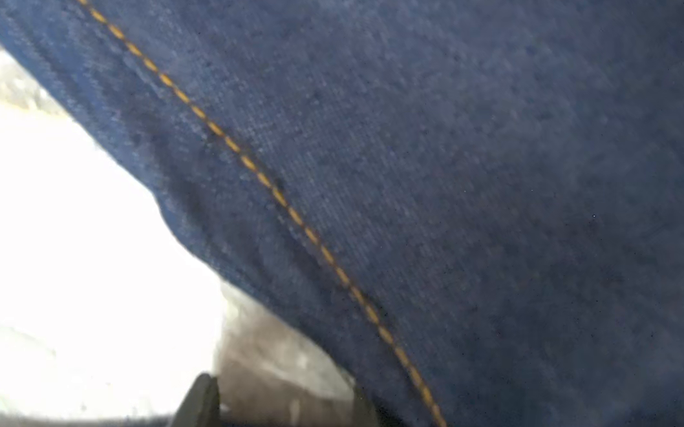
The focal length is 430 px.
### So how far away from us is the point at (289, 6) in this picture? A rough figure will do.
approx. 8 cm

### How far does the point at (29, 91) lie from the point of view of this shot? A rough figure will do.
approx. 8 cm

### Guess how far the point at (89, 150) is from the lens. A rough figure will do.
approx. 9 cm

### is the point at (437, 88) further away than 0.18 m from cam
no

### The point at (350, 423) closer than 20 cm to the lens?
yes

